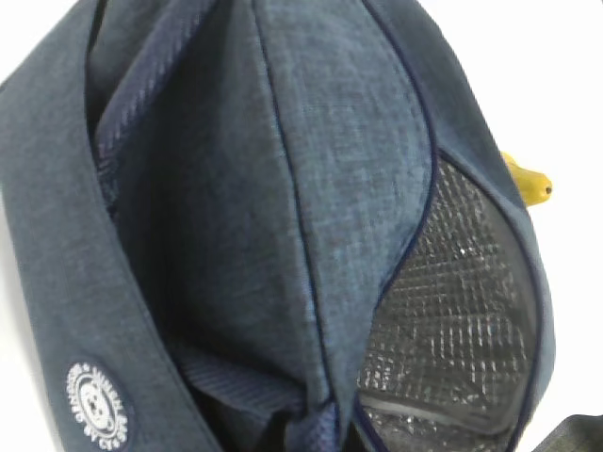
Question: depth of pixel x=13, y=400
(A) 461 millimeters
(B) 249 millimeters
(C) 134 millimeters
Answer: B

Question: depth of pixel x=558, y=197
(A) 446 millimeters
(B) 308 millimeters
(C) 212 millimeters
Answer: A

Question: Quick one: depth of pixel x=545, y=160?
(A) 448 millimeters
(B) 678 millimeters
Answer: A

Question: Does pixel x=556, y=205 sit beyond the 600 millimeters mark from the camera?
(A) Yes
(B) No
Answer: B

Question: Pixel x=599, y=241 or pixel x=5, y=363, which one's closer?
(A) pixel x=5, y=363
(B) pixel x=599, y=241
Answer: A

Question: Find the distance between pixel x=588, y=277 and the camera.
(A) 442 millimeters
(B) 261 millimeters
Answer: A

